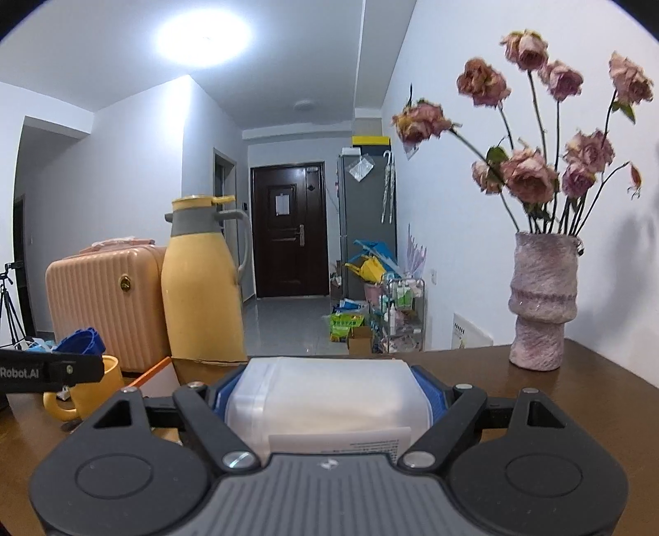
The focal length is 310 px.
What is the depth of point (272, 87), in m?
2.803
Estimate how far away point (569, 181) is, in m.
0.308
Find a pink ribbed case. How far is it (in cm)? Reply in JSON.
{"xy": [108, 291], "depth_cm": 43.6}
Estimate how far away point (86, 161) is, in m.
2.320
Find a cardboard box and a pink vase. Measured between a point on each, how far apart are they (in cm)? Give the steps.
Cardboard box: at (360, 339), depth: about 210.4 cm
Pink vase: at (543, 285), depth: about 40.6 cm
Gap across the image: about 33.7 cm
Depth gap = 210.4 - 40.6 = 169.8 cm
Distance = sqrt(gap across the image^2 + depth gap^2) = sqrt(33.7^2 + 169.8^2) = 173.1 cm
